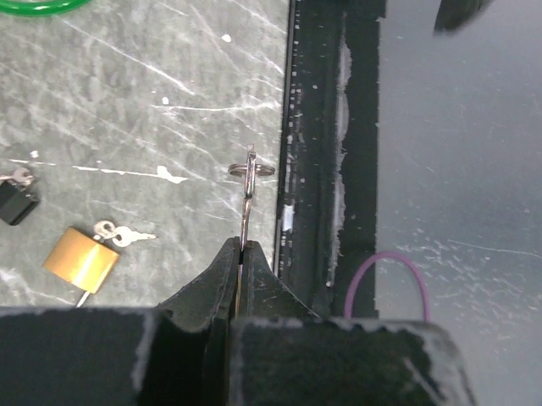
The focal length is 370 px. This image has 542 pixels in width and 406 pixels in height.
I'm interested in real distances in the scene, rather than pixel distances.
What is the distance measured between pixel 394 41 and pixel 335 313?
35.8 cm

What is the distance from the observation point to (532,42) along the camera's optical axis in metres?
0.558

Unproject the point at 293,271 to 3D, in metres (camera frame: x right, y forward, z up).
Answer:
(0.025, 0.418, -0.078)

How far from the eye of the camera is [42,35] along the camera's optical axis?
1.219 ft

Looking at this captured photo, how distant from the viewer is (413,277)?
45.6 centimetres

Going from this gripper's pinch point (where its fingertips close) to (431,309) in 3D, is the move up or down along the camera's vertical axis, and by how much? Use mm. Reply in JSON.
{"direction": "down", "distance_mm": 114}

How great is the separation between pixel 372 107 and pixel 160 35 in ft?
0.877

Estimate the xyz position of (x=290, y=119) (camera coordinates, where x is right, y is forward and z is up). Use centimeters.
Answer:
(2.2, 43.8, 9.9)

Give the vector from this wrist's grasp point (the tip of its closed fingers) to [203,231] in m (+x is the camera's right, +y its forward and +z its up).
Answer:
(-0.063, 0.247, -0.012)

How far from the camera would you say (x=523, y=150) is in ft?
1.739

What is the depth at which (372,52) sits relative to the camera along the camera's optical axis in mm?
475

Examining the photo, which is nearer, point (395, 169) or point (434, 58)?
point (395, 169)

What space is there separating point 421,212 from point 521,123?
22.3 cm

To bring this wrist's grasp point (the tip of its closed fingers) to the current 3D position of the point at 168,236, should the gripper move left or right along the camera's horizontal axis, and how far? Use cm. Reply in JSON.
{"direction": "left", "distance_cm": 9.8}

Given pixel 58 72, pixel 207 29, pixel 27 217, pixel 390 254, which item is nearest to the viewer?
pixel 27 217

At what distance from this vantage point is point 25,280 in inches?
13.52

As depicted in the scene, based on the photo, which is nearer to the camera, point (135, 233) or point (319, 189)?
point (135, 233)

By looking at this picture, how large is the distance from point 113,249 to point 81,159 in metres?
0.099

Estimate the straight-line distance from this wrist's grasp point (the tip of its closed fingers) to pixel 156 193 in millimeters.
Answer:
264

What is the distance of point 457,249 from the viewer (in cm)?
47.9

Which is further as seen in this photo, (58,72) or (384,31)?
(384,31)

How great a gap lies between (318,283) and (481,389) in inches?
10.24

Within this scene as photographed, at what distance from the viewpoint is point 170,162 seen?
394mm

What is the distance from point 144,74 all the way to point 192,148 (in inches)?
3.78

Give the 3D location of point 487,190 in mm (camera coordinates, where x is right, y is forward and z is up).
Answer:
(294, 503, 17)

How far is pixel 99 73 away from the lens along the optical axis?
38.4cm

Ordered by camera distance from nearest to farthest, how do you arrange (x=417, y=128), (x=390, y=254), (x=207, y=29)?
(x=207, y=29), (x=390, y=254), (x=417, y=128)
